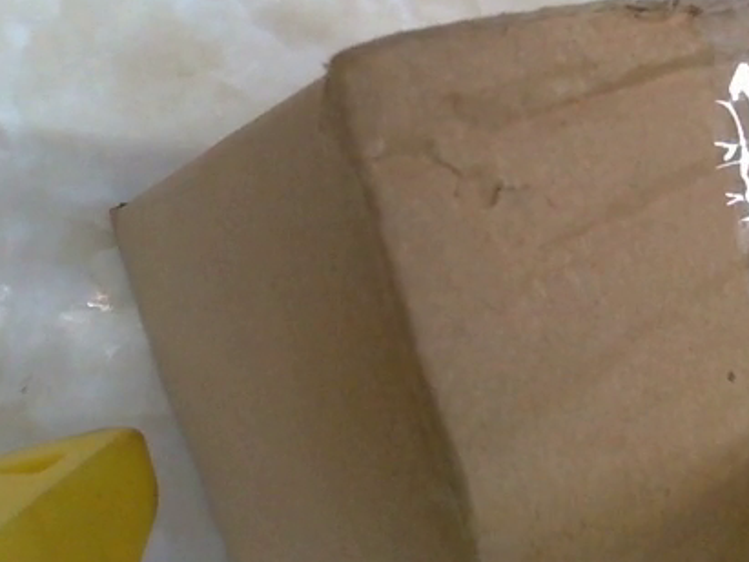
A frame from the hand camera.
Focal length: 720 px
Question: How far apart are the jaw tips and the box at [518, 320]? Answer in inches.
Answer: 1.2 inches

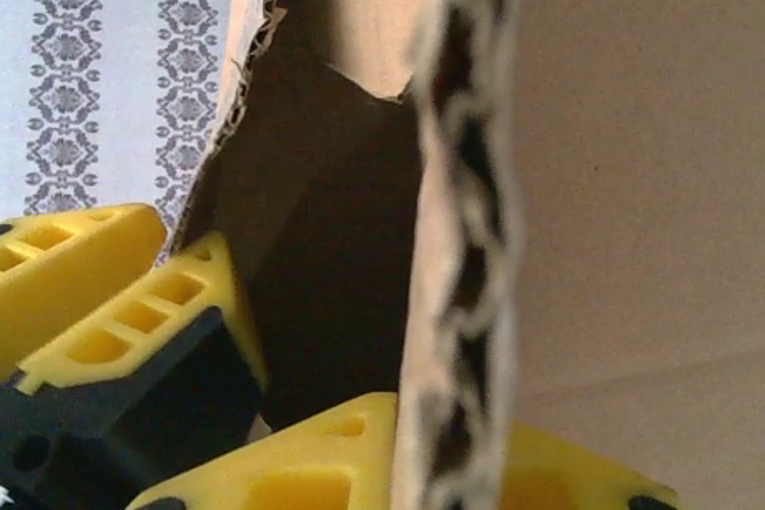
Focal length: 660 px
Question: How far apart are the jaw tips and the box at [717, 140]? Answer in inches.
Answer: 3.1 inches

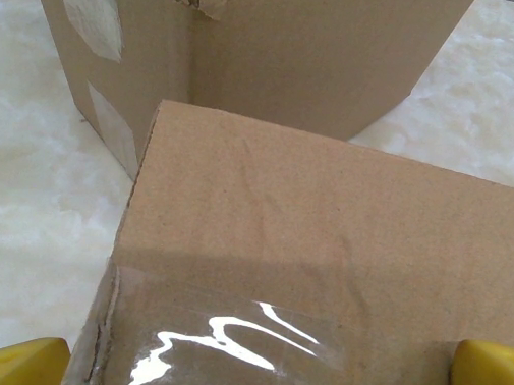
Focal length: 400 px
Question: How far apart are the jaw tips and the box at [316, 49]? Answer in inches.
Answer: 4.7 inches

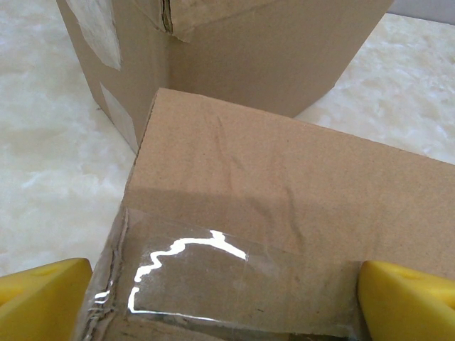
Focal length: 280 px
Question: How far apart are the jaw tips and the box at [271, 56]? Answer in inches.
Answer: 4.6 inches

